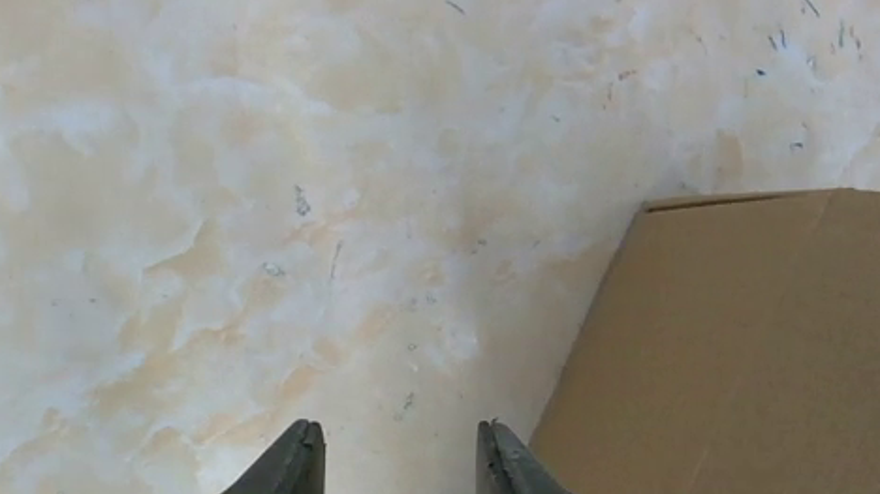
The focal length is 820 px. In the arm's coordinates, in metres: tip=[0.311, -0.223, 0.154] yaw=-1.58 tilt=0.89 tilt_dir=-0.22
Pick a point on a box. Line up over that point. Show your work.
Box: at (792, 310)
Spot straight below the gripper: (298, 391)
Offset right in the image ≈ 0.128 m
Offset up in the image ≈ 0.026 m
Image right, in the arm's axes = (cos(yaw), sin(yaw)) = (cos(-1.58), sin(-1.58)) = (-0.009, -1.000)
Image up, in the arm's axes = (-sin(yaw), cos(yaw)) = (1.000, -0.009)
Move = offset right * image right + offset up * image up = 0.128 * (-0.009, -1.000) + 0.026 * (1.000, -0.009) = (0.025, -0.128) m
Goal = tip + move = (0.311, -0.223) + (0.025, -0.128) = (0.336, -0.351) m
Length of the move = sqrt(0.025^2 + (-0.128)^2) = 0.130 m
Lined up before moving (within 0.02 m)? 0.130 >= 0.02, so no
